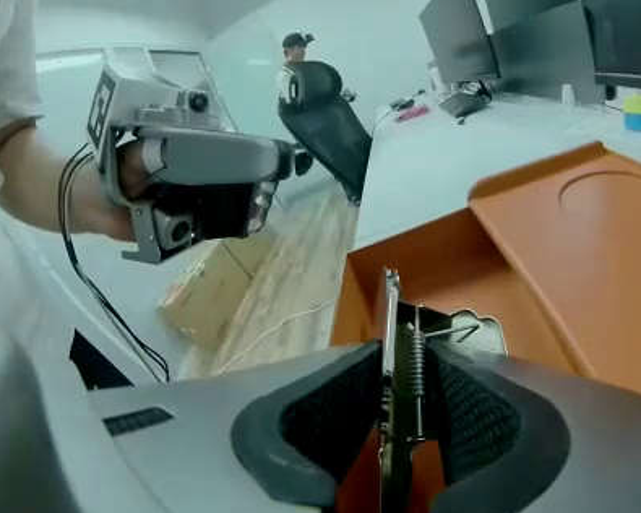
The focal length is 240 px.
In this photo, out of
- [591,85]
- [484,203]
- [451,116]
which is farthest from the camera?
[451,116]

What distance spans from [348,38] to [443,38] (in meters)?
2.20

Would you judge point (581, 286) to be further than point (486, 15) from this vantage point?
No

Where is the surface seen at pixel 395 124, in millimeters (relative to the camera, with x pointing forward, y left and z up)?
(1004, -322, 621)

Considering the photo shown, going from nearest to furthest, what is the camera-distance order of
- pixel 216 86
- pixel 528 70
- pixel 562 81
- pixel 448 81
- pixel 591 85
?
pixel 591 85, pixel 562 81, pixel 528 70, pixel 448 81, pixel 216 86

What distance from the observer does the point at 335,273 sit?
5.506 ft

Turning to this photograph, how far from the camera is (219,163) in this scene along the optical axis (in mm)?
139

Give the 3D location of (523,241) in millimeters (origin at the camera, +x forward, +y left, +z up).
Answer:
(110, -116, 6)

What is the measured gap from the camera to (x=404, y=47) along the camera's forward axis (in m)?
2.08

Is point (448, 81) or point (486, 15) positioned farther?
point (486, 15)

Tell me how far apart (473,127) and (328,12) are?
9.574ft

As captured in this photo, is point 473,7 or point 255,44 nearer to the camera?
point 473,7

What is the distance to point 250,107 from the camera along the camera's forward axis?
2.90 metres

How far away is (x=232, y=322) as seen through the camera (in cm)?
187.5

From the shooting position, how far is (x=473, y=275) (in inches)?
7.37

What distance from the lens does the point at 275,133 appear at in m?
3.03

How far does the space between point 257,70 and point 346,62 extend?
3.709 ft

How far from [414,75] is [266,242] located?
2510mm

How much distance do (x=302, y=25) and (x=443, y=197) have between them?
3242mm

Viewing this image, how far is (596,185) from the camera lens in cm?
9.3

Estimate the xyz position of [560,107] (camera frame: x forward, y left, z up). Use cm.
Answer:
(34.4, -58.1, 37.3)

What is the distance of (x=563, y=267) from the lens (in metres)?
0.08

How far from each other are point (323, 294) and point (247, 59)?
2993 millimetres
